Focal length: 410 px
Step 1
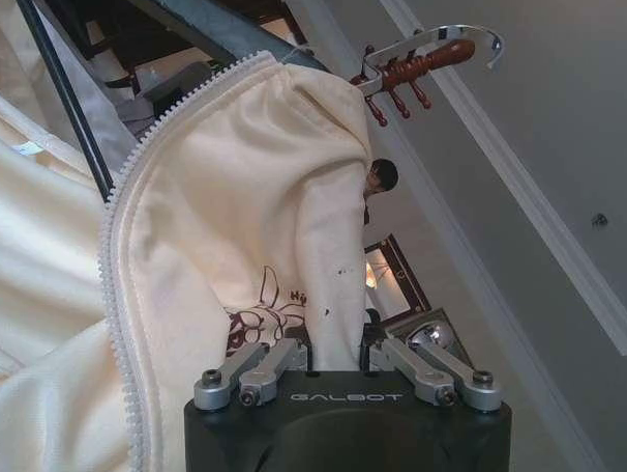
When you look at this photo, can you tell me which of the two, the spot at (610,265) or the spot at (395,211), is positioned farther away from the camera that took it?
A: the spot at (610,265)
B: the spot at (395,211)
B: the spot at (395,211)
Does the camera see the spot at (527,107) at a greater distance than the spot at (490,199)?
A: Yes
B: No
B: No
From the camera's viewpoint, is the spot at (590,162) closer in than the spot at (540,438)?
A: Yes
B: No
A: Yes
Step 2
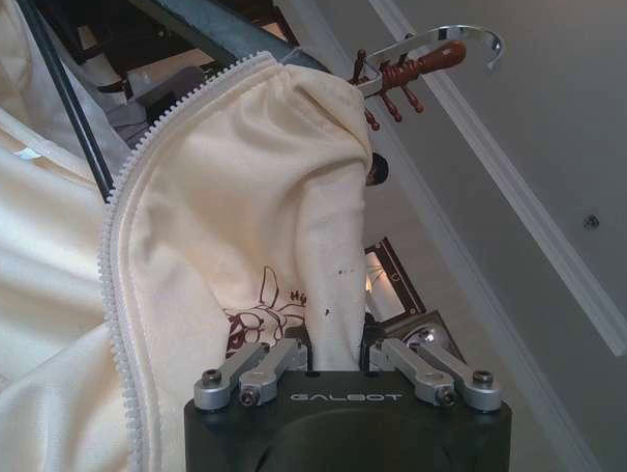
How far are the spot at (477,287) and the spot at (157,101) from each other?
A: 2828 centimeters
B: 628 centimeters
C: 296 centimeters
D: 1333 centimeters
C: 296 centimeters
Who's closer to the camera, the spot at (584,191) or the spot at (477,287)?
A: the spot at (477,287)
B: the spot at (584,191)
B: the spot at (584,191)
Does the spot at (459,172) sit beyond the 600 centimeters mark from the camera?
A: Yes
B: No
B: No
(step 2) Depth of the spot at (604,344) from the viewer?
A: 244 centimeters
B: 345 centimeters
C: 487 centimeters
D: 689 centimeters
A: 244 centimeters
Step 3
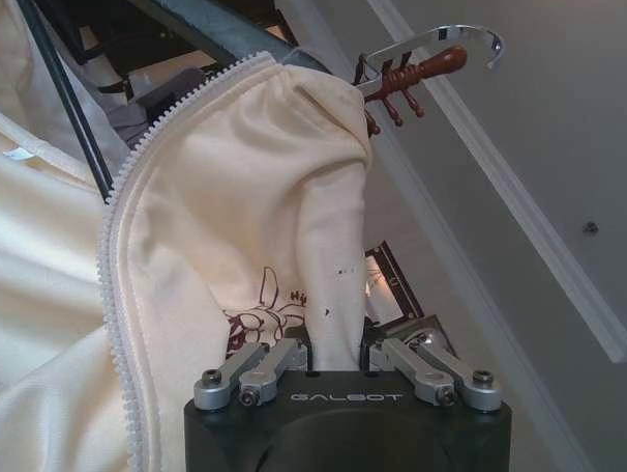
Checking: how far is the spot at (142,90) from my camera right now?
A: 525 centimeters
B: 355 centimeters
B: 355 centimeters
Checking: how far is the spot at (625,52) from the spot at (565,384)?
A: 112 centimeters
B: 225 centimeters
B: 225 centimeters
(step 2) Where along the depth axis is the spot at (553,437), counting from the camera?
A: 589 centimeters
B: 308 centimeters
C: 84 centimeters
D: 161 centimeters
B: 308 centimeters
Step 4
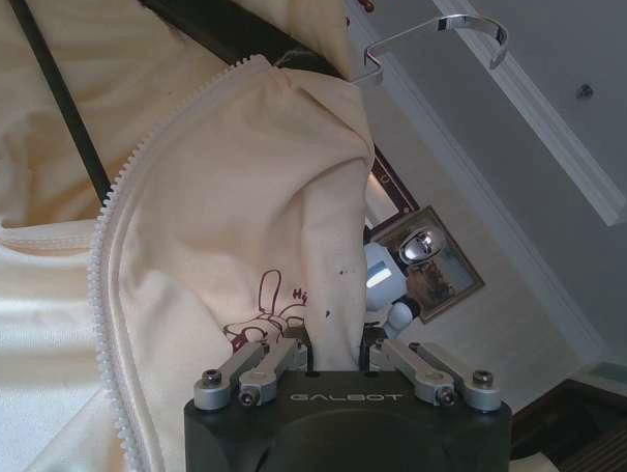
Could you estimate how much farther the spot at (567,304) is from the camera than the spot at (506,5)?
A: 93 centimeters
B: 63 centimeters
A: 93 centimeters
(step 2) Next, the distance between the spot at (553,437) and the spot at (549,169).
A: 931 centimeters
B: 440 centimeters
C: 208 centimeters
C: 208 centimeters
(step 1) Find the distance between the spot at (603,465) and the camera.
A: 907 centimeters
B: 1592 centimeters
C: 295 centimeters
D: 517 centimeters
C: 295 centimeters
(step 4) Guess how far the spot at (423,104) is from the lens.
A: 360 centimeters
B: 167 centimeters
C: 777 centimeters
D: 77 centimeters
A: 360 centimeters
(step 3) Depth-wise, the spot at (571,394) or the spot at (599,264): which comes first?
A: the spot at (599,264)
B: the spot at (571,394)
A: the spot at (599,264)
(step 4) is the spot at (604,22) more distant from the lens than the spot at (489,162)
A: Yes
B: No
B: No
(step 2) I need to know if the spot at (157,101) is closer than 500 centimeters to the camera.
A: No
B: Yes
B: Yes
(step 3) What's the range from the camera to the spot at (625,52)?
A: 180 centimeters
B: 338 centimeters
A: 180 centimeters
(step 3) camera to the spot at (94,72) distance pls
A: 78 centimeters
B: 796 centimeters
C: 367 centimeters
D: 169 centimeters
C: 367 centimeters
